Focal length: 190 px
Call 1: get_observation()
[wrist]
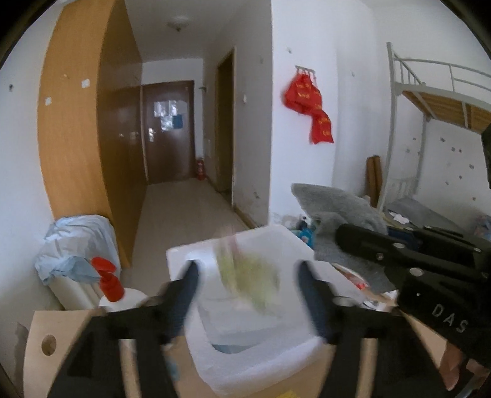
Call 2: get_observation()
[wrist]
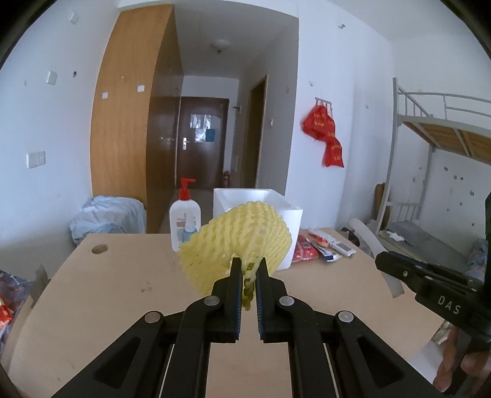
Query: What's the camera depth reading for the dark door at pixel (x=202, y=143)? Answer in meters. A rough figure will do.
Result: 3.8m.
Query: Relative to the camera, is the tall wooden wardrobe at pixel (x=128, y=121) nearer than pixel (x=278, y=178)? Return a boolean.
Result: True
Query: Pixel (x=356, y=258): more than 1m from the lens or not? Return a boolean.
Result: False
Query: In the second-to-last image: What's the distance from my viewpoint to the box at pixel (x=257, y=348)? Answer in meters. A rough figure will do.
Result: 0.1m.
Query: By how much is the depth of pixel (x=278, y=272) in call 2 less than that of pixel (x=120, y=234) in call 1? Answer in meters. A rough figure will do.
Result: 0.9m.
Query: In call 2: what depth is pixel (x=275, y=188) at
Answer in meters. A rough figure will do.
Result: 2.0m.
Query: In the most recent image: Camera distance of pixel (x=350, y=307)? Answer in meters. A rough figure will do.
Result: 0.3m.
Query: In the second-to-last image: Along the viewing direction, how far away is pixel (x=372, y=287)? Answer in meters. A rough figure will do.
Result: 0.1m.
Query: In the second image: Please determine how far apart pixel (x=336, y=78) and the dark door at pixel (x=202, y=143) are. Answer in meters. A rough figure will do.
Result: 2.9m.
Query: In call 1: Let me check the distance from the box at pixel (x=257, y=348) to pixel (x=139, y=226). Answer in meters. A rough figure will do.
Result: 2.3m.
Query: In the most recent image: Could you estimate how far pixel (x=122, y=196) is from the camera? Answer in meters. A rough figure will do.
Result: 1.5m.
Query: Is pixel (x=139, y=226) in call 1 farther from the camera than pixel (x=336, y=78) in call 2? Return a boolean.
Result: True
